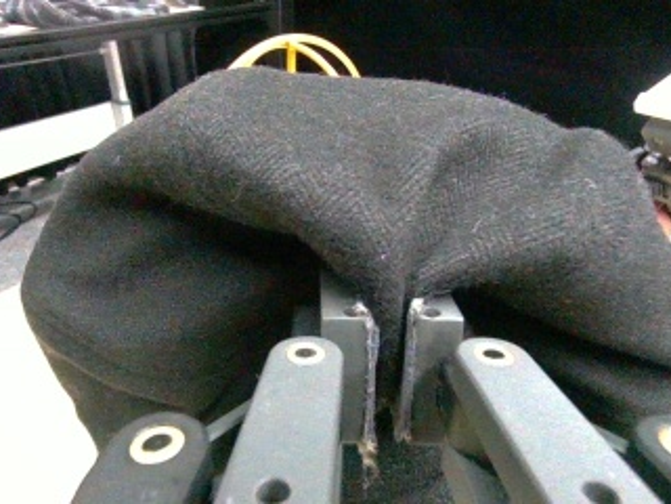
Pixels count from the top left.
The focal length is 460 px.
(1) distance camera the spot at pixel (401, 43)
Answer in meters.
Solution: 1.47 m
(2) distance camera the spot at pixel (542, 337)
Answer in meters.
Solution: 0.10 m
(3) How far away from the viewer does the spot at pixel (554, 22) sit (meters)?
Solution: 1.19 m
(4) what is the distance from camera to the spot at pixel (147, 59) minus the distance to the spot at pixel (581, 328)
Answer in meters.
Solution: 1.95 m
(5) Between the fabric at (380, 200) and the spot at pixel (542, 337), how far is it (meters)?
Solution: 0.05 m
